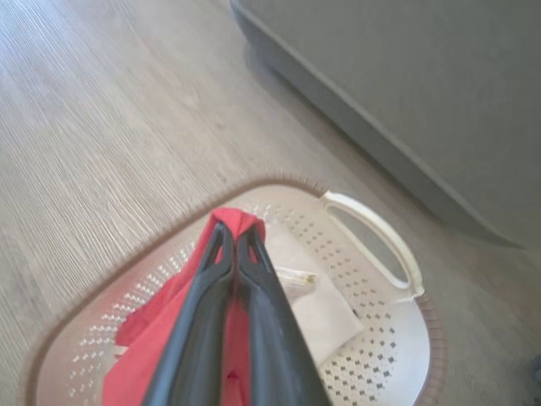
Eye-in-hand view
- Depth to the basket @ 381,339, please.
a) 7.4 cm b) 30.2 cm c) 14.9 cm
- b)
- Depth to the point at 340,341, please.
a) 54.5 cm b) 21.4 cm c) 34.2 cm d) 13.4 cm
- c)
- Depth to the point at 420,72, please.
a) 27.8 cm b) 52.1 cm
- a)
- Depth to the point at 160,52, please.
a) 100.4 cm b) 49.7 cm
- b)
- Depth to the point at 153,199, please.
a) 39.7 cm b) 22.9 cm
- a)
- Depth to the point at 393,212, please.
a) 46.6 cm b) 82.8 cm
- a)
